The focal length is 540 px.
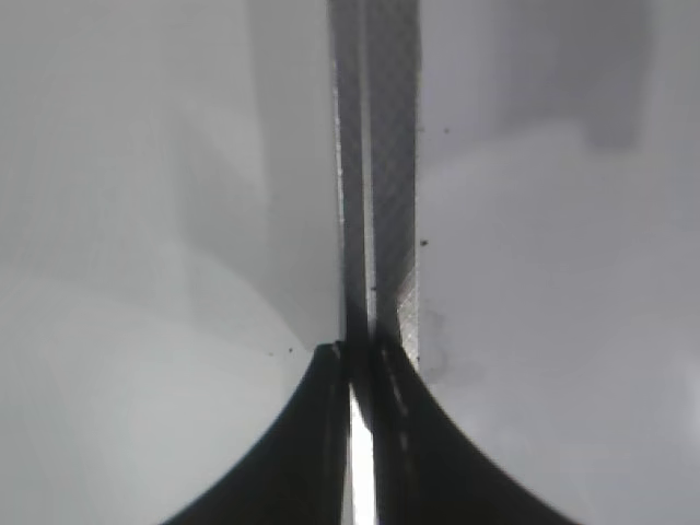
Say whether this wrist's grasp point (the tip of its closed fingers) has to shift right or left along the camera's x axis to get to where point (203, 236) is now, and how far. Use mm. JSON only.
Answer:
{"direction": "left", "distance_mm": 35}

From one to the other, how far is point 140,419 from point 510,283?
0.10 m

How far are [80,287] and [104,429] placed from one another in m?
0.04

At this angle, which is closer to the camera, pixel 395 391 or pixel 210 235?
pixel 395 391

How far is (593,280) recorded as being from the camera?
0.410 ft

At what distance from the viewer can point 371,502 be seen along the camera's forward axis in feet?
0.46

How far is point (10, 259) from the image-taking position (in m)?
0.12

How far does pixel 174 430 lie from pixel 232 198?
0.06 m

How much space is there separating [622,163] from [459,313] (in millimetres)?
48

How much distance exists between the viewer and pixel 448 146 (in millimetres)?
114

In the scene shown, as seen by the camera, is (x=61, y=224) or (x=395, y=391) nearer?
(x=395, y=391)

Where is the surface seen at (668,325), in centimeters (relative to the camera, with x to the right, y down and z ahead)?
(7.6, 1.9, 12.9)

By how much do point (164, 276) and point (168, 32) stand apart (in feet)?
0.17

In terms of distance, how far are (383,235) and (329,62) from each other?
0.04m

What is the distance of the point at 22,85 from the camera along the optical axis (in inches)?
4.26

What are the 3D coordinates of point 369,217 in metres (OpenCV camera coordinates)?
(0.004, -0.006, 0.116)

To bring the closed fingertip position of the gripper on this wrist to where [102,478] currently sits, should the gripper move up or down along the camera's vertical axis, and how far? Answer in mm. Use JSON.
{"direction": "down", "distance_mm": 24}

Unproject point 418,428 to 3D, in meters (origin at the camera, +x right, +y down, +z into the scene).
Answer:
(0.011, 0.028, 0.084)

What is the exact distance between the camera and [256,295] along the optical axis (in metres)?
0.12

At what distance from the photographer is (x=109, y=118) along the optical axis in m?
0.11

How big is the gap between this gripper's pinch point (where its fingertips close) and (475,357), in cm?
3.0

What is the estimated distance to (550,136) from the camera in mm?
114

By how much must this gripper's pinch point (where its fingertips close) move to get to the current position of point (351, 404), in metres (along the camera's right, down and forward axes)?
(-0.002, 0.002, 0.006)

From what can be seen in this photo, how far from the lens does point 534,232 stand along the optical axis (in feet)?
0.40
